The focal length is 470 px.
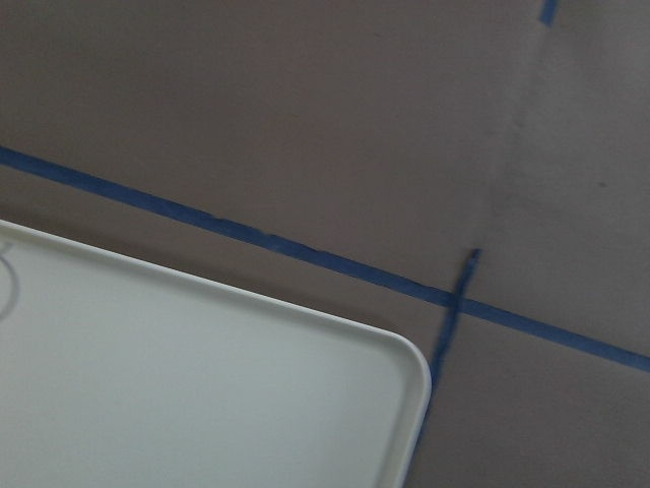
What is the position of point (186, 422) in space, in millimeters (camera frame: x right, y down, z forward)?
(-80, 102, 273)

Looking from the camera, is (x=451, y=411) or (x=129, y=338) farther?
(x=451, y=411)

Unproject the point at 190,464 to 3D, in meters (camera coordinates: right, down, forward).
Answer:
(-0.078, 0.125, 0.272)

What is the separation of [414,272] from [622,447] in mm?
182

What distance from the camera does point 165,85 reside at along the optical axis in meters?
0.29

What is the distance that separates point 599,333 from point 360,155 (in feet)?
0.65

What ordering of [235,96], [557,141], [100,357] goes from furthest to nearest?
[557,141]
[235,96]
[100,357]

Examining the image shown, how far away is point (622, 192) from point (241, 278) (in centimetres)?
26.2

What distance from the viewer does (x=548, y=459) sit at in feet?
0.99

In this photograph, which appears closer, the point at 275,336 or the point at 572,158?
the point at 275,336

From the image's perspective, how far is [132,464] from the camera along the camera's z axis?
0.27m

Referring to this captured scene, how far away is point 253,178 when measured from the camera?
0.29 metres

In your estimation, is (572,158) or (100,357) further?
(572,158)

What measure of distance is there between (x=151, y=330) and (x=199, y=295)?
1.32 inches

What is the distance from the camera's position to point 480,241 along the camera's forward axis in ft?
1.00

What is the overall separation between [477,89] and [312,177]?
0.413 feet

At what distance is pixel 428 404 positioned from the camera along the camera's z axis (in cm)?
29.2

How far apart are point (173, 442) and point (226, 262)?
10.8 centimetres

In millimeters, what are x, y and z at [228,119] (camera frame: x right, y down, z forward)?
(-60, -78, 290)

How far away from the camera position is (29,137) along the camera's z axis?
274mm

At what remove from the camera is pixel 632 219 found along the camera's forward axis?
32.2cm

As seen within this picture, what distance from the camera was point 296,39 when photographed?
0.981ft

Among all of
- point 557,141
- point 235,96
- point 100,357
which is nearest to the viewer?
point 100,357
